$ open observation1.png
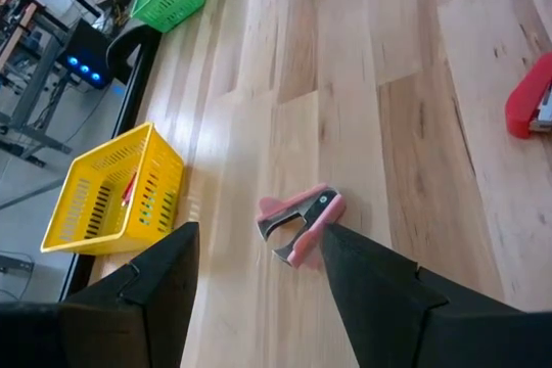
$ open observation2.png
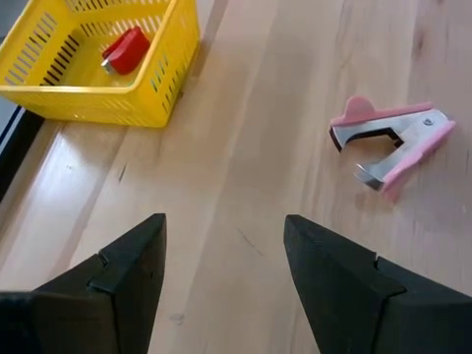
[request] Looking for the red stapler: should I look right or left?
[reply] left
